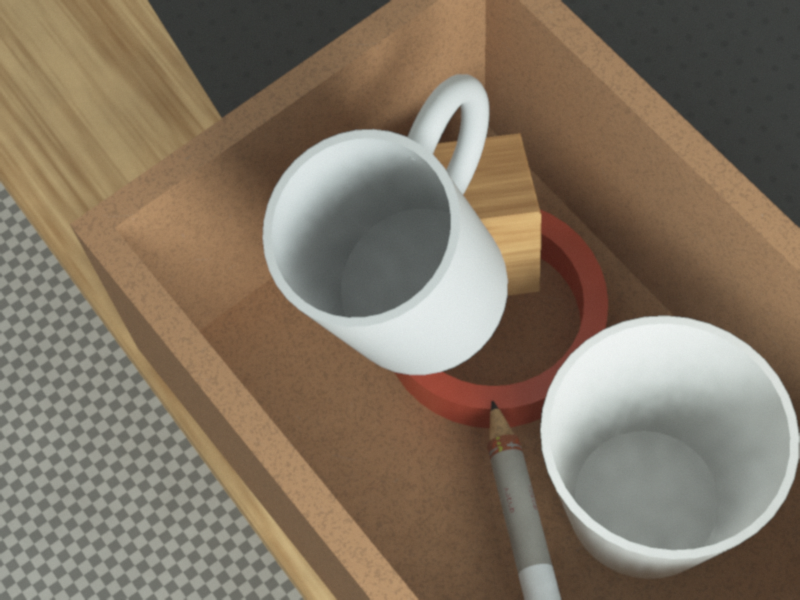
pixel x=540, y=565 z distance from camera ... 568 mm
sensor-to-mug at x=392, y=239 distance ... 579 mm
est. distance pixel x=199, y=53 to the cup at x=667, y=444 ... 290 mm
